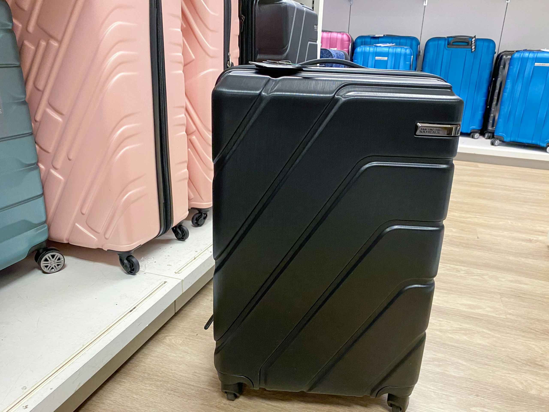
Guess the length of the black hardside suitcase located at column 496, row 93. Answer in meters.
Approximately 0.540 meters
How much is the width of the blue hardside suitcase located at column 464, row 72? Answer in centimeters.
Approximately 41.9 centimeters
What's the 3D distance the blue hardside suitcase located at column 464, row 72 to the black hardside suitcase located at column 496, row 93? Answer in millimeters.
Approximately 227 millimeters
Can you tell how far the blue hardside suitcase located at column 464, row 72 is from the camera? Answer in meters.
Approximately 3.319 meters
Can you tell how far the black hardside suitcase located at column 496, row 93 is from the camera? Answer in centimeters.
Approximately 329.7 centimeters
